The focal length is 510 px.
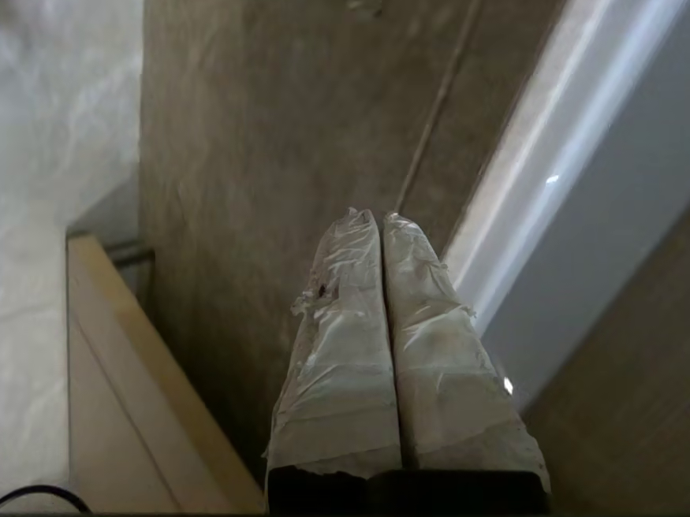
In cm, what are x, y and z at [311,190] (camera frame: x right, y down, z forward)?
(-3.6, -7.2, 53.4)

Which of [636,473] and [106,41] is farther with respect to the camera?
[636,473]

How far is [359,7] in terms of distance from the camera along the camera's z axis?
42.7cm

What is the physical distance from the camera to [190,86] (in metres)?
0.670

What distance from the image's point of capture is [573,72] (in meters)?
0.346

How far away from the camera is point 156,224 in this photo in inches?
34.02

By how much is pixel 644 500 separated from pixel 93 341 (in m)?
1.367

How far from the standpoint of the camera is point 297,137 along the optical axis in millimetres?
530

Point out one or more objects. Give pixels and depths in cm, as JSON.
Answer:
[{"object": "pale strip", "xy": [535, 185], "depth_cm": 41.0}, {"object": "brown wall", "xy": [269, 132], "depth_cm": 56.3}]

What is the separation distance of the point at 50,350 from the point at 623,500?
4.686 feet

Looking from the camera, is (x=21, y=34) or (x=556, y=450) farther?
(x=556, y=450)

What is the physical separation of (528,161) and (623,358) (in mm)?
1082

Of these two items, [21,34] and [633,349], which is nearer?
[21,34]

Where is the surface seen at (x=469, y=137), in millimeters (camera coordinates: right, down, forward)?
(93, -92, 385)

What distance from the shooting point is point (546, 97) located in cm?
34.9

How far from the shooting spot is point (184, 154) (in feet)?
2.389

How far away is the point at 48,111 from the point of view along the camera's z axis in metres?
0.718

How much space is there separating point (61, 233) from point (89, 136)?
0.593 ft
